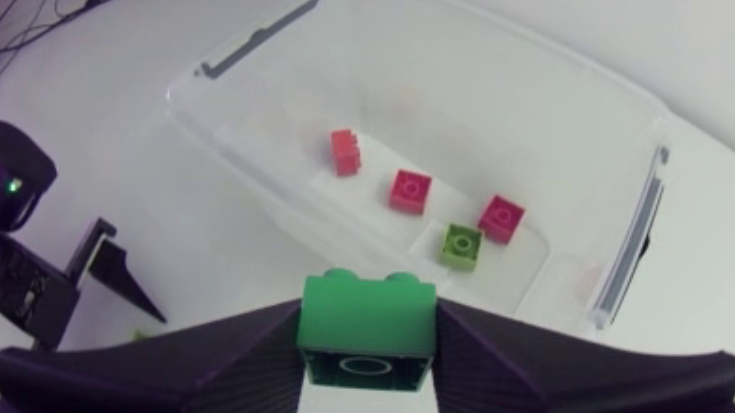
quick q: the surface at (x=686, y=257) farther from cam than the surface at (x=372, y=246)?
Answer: yes
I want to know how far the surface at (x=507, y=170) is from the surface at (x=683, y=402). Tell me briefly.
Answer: It's about 13 in.
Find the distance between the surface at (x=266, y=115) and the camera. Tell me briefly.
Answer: About 13 in.
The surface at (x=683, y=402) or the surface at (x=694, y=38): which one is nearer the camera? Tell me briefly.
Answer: Should be the surface at (x=683, y=402).
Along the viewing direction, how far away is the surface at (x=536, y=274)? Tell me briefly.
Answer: 14 in, roughly.
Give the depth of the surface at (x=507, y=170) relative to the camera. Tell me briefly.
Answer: 14 in from the camera.
